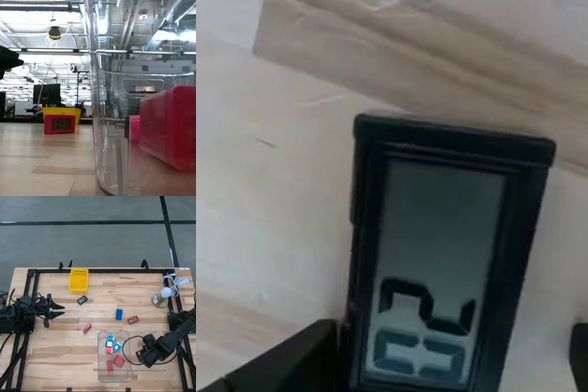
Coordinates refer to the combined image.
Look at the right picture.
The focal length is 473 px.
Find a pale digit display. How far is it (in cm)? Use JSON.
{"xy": [445, 273], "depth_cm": 9.6}
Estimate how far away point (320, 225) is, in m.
0.104
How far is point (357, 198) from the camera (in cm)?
9.2
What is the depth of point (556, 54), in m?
0.090
